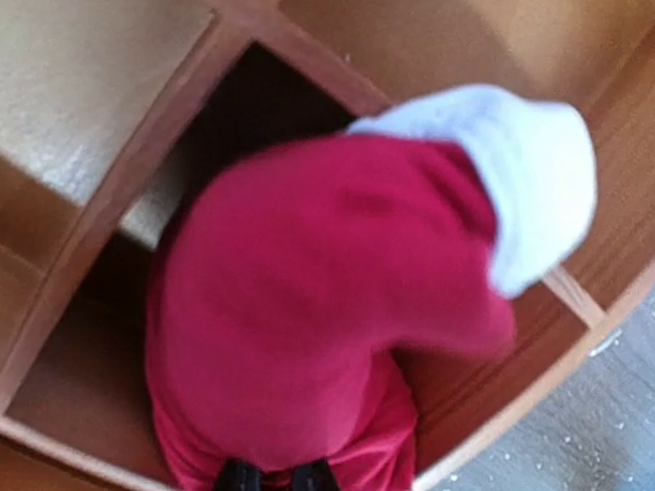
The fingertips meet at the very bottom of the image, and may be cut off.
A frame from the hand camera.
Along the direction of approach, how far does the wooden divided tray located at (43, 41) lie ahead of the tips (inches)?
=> 1.4 in in the pointing direction.
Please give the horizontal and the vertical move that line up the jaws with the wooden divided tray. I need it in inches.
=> Shift 2.0 in to the left and 3.2 in up.
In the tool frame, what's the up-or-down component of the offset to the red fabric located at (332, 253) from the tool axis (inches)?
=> Should be 2.4 in up.
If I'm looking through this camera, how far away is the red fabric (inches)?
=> About 2.2 in.
